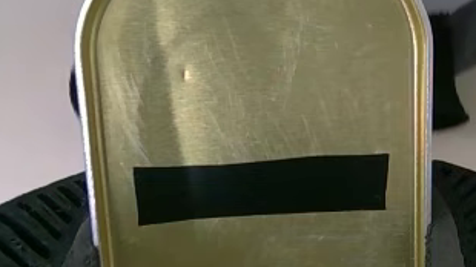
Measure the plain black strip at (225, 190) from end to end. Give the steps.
Actual size ≈ 4.1 cm
Edges: (136, 196), (386, 181)
Apparent size = √((386 − 136)² + (196 − 181)²) = 250 px
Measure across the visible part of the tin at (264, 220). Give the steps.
Actual size ≈ 5.4 cm
Edges: (92, 220), (426, 220)
Apparent size = 426 − 92 = 334 px
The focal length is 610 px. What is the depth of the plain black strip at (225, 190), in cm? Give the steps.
Distance from the camera = focal length × actual size ÷ apparent size = 610 × 4.1 ÷ 250 = 10.0 cm
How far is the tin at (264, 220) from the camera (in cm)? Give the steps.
Distance from the camera = focal length × actual size ÷ apparent size = 610 × 5.4 ÷ 334 = 9.9 cm
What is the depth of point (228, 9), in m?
0.095
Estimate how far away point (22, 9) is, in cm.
31.8
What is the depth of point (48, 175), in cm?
28.8
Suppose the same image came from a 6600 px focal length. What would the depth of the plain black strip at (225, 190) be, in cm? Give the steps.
Distance from the camera = focal length × actual size ÷ apparent size = 6600 × 4.1 ÷ 250 = 108.2 cm
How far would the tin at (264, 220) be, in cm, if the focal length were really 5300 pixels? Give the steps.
Distance from the camera = focal length × actual size ÷ apparent size = 5300 × 5.4 ÷ 334 = 85.7 cm
